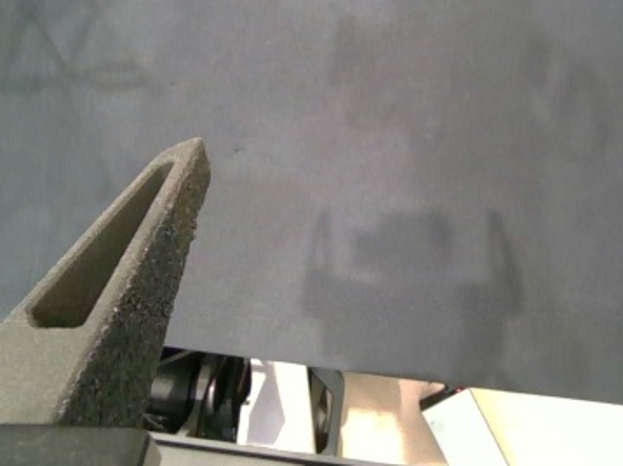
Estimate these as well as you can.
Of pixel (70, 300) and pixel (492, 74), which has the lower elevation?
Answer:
pixel (492, 74)
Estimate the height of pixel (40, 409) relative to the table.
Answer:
277 millimeters
